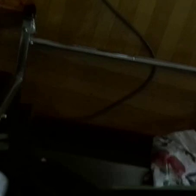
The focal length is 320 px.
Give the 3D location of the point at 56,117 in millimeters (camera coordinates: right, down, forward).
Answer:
(-138, 64, 1038)

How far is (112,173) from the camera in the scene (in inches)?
24.67

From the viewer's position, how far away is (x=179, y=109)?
1.061 m

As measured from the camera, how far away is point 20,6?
88.4cm

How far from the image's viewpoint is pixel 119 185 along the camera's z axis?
635mm

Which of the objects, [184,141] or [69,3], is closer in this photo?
[184,141]

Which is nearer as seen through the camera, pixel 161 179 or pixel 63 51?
pixel 161 179

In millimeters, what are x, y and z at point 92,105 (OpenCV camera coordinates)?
(-20, 22, 1032)

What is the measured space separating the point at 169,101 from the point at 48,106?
389 millimetres

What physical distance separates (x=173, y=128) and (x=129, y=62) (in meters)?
0.273

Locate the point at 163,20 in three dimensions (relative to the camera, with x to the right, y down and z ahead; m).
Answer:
(0.192, -0.230, 0.956)

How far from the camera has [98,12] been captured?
0.929 meters

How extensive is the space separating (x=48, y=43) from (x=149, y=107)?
399mm

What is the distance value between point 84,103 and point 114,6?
12.43 inches

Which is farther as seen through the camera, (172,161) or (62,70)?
(62,70)

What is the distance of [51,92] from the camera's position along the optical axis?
100.8 cm

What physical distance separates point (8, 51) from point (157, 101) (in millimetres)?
497

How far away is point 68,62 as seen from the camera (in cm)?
97.6

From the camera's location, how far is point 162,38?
0.974m

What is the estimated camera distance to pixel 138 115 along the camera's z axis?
105.7cm

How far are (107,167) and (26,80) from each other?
1.573ft
